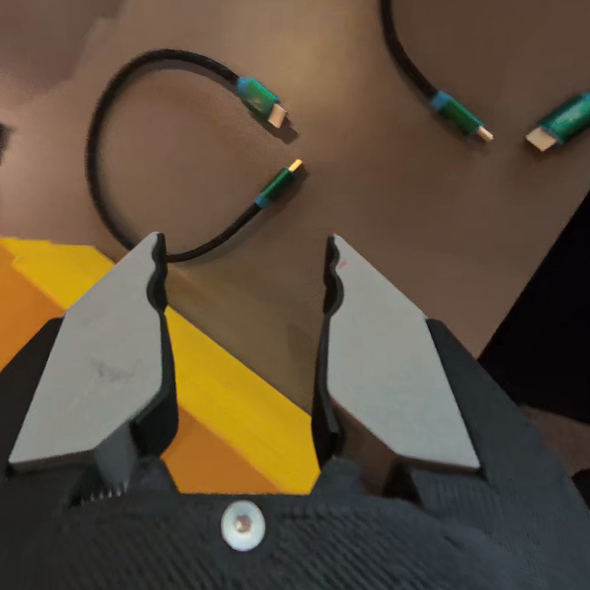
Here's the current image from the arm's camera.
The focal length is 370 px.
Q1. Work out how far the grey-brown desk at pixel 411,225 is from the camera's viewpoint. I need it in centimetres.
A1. 26.2

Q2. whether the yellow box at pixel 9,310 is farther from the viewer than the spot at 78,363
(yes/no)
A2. yes

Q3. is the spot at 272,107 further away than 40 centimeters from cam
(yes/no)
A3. no

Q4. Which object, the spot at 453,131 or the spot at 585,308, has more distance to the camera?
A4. spot at 585,308

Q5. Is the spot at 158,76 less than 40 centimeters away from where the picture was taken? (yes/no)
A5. yes

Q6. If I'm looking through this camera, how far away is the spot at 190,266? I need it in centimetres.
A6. 29.6

